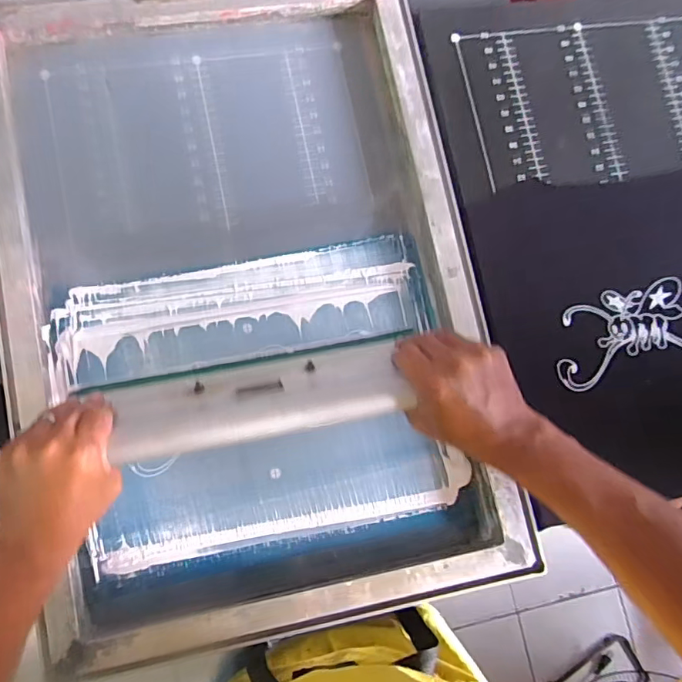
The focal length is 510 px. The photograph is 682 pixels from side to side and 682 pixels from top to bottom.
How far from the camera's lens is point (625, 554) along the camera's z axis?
1.235ft

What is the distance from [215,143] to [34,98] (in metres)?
0.19

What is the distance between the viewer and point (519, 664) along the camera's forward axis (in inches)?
50.84

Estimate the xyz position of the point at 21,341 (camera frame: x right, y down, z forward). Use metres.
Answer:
(-0.296, 0.001, 0.437)

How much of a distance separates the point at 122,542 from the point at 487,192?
0.53m

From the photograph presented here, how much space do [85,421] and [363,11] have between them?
1.791 ft

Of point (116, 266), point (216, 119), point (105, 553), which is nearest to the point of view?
point (105, 553)

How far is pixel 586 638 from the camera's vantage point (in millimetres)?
1327

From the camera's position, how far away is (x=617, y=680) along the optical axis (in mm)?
1197

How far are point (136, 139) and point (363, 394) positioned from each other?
1.180ft

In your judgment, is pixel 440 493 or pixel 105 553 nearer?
pixel 105 553

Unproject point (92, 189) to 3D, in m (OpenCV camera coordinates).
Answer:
(-0.255, -0.154, 0.504)

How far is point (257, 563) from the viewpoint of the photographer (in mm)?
464

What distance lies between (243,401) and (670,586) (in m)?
0.34

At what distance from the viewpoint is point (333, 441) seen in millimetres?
499

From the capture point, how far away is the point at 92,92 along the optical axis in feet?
1.73

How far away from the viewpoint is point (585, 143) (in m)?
0.65

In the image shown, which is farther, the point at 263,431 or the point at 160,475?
the point at 160,475

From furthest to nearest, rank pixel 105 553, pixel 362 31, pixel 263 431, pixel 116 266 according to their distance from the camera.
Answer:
pixel 362 31
pixel 116 266
pixel 105 553
pixel 263 431

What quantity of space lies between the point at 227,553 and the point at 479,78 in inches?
23.43

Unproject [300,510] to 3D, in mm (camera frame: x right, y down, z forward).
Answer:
(-41, 167, 482)

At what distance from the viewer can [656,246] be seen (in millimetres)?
647

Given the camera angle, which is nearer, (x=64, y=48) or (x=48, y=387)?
(x=48, y=387)
